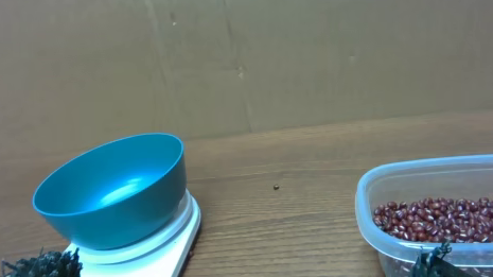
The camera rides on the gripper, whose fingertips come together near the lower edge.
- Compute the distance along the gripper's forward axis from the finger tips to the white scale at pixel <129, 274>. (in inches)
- Around 7.3 in
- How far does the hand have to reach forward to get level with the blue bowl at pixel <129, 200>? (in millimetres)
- Around 196 mm
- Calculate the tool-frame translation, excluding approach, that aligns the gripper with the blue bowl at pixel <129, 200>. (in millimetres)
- Left 109 mm, down 109 mm
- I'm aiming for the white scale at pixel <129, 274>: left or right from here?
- Left
